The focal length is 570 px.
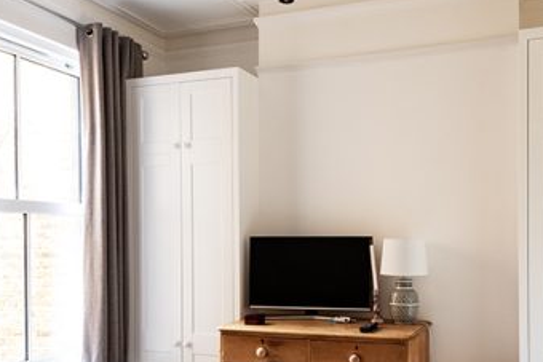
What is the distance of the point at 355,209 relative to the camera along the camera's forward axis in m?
3.32

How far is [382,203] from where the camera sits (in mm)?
3255

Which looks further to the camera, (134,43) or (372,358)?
(134,43)

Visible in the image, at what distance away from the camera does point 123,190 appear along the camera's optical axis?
11.7 ft

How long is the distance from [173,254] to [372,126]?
1400mm

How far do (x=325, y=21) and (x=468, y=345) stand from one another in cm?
202

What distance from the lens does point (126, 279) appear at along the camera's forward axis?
11.6ft

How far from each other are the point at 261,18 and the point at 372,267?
1.65 meters

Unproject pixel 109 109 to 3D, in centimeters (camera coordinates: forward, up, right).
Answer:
(350, 39, -91)

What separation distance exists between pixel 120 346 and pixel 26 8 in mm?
1899

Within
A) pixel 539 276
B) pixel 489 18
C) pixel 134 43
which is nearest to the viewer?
pixel 539 276

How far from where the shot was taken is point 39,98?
337 centimetres

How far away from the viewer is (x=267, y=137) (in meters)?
3.59

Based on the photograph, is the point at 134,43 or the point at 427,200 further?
the point at 134,43

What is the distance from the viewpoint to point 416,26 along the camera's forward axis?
3214 mm

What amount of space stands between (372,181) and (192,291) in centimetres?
124

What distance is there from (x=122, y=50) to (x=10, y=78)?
2.34 ft

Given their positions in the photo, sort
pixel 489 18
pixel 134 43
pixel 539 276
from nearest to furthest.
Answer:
pixel 539 276 → pixel 489 18 → pixel 134 43

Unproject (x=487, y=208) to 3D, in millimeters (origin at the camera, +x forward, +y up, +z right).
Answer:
(2999, -149, 1184)

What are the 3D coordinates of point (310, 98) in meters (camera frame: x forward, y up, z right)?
(3.51, 0.48, 0.25)

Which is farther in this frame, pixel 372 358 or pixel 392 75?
pixel 392 75

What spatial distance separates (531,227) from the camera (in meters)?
2.56

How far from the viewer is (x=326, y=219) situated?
338 centimetres
